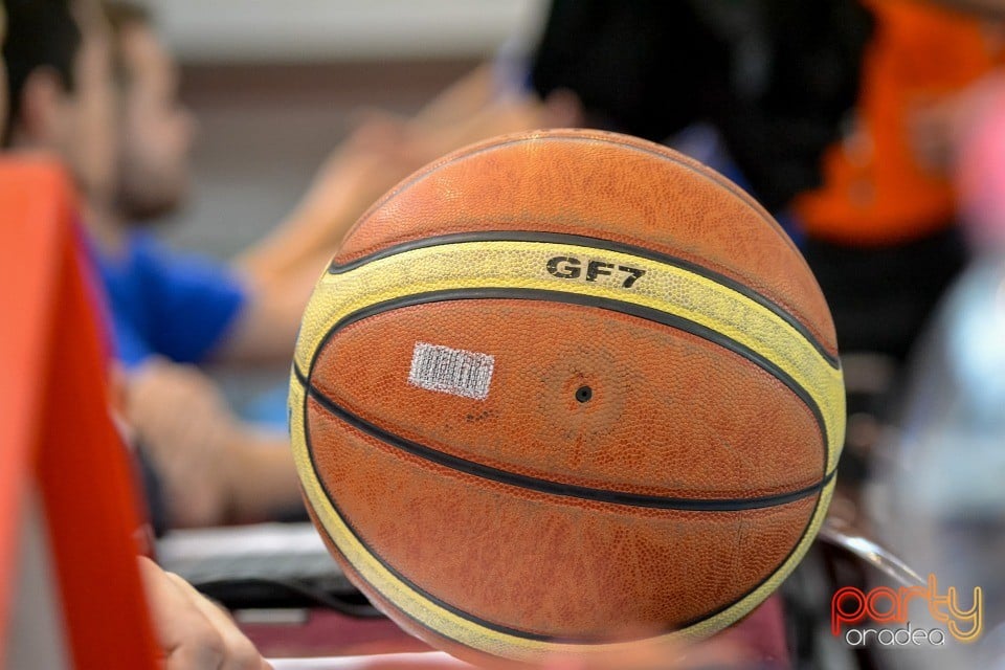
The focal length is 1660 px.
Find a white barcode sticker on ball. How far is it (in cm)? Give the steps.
Pixel: (451, 371)
Edges: (411, 362), (491, 379)
Size in pixels = √((491 - 411)² + (379 - 362)²) = 82 px
True size ≈ 3.6 cm
Distance from the camera = focal length · true size / size in pixels = 1660 · 3.6 / 82 = 72.9 cm
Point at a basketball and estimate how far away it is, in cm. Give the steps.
Pixel: (565, 398)
Edges: (293, 419), (842, 381)
Size in pixels = √((842 - 293)² + (419 - 381)²) = 550 px
True size ≈ 24.5 cm
Distance from the camera = focal length · true size / size in pixels = 1660 · 24.5 / 550 = 73.9 cm
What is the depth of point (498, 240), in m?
0.746
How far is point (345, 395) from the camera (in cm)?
75.4
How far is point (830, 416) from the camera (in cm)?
77.1
